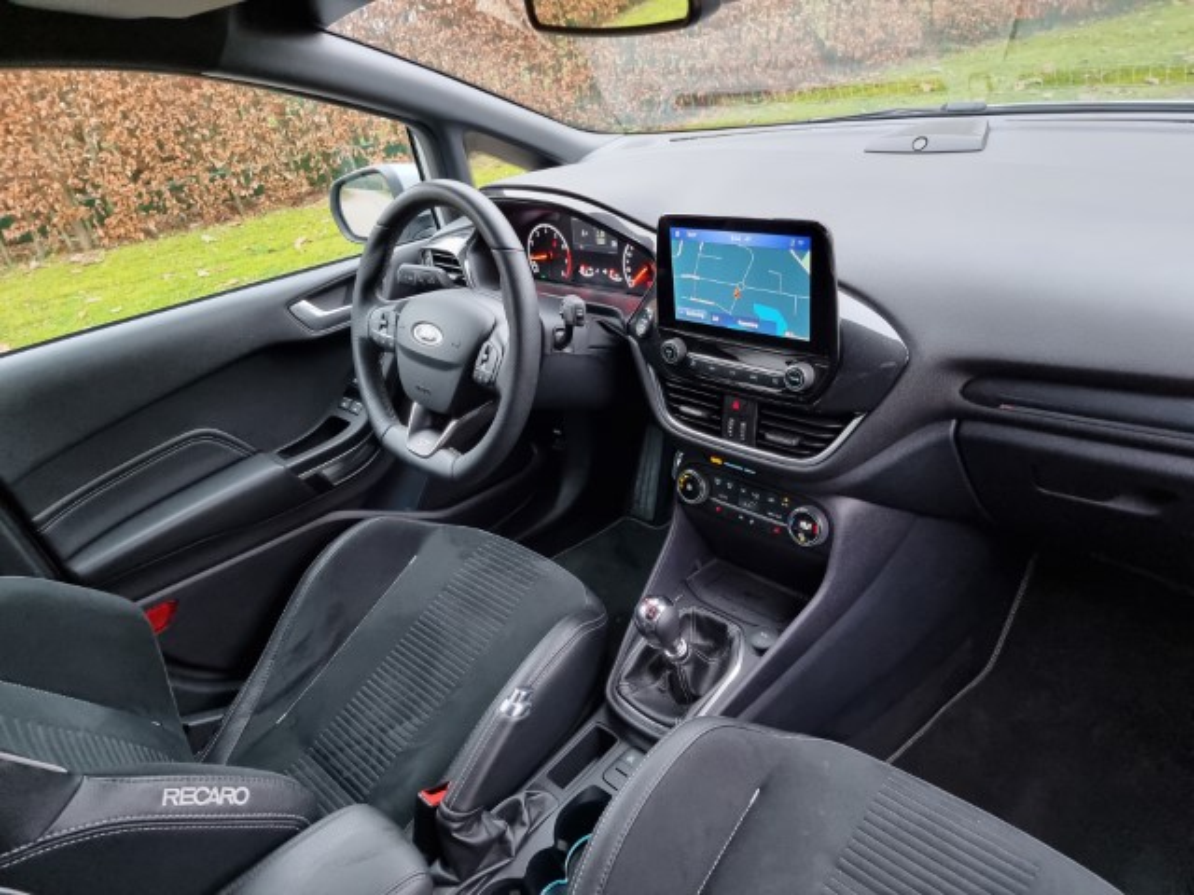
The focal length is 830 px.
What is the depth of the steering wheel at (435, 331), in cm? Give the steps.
Endpoints: (447, 180), (447, 480)
Real size: about 38.1 cm
Apparent size = 480 - 180 = 300 px
Distance = focal length * real size / apparent size = 830 * 38.1 / 300 = 105.4 cm
